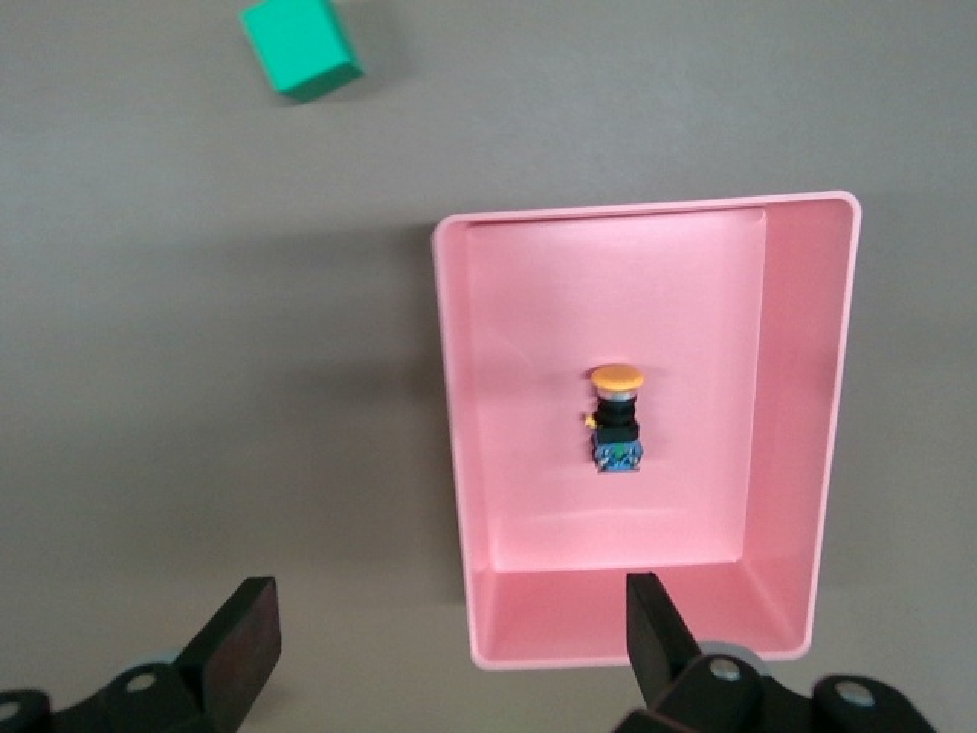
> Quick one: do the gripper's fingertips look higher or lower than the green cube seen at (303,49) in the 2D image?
lower
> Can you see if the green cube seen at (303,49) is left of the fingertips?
yes
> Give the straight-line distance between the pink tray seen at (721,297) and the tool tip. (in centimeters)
35.4 centimeters
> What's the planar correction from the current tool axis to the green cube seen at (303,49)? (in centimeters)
left by 10.3 centimeters, up by 23.1 centimeters
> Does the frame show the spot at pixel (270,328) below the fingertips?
no
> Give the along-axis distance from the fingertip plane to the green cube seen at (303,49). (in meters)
0.224 meters
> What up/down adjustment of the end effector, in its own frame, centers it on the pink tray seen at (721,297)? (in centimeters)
up by 8.1 centimeters
